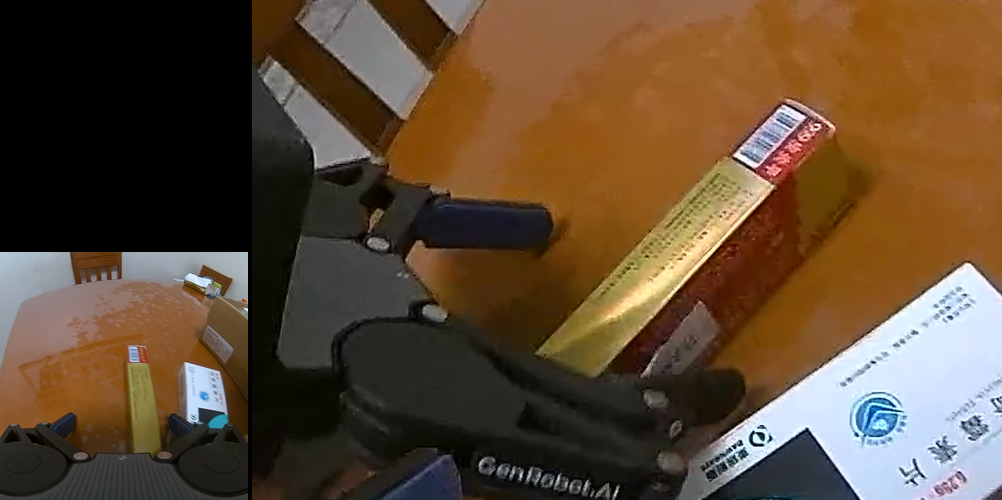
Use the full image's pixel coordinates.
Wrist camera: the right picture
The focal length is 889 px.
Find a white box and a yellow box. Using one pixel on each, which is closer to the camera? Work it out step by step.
White box: pixel (898, 451), depth ≈ 23.5 cm
Yellow box: pixel (713, 252), depth ≈ 26.8 cm
Compare the depths: 23.5 < 26.8
Answer: white box
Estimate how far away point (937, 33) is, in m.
0.34
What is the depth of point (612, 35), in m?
0.39
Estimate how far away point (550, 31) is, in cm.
40.8
